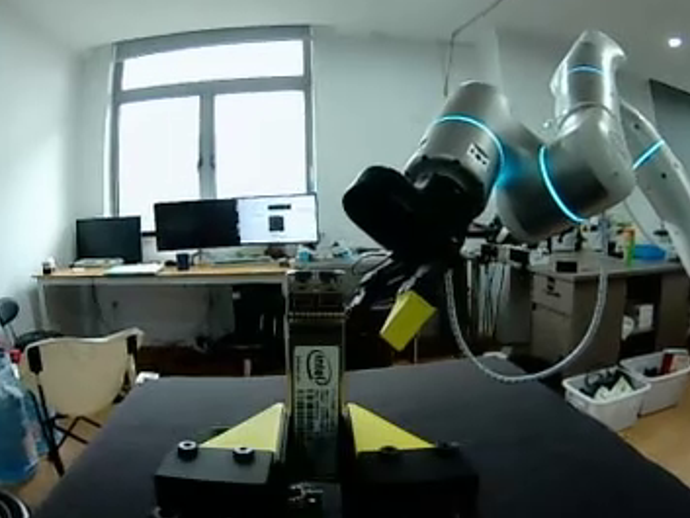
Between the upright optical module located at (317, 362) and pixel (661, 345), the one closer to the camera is the upright optical module located at (317, 362).
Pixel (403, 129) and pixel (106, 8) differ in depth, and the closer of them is pixel (106, 8).
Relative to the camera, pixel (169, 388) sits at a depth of 0.64 m.
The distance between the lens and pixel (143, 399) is 0.58 m.
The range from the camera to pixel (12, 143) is 1.98 m.
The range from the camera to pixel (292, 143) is 3.11 m.
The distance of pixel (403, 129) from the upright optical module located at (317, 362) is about 3.21 m.
